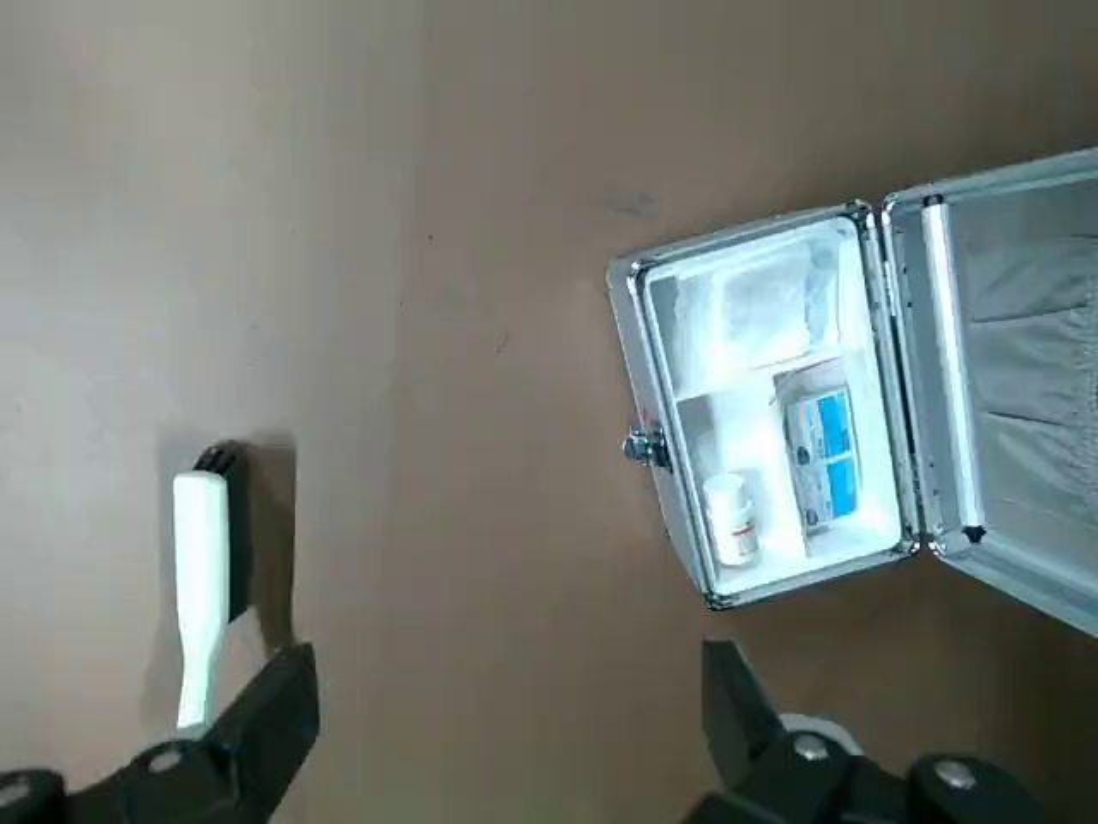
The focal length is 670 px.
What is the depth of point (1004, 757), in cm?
65.3
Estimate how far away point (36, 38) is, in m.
0.467
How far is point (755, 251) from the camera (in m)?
0.417
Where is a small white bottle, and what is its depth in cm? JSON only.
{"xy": [729, 507], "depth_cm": 46.4}
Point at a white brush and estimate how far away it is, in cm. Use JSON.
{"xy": [199, 493], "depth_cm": 49.1}
